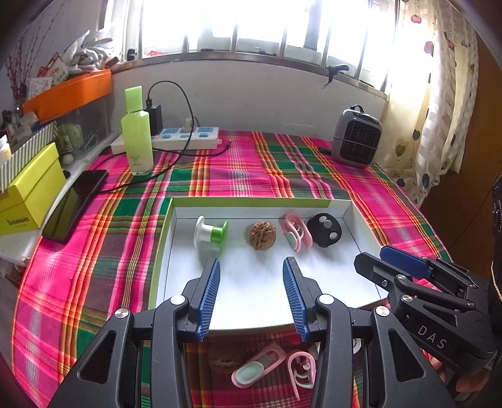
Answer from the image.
**If you put the grey fan heater next to the pink clip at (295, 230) on a table, which would be longer?**
The grey fan heater

**If the pink clip stays put, does the grey fan heater need a nudge closer to the camera or farther from the camera to meet it?**
Closer

**Moving the pink clip toward the pale green bottle: is that a move to the left or to the right in this view?**
Left

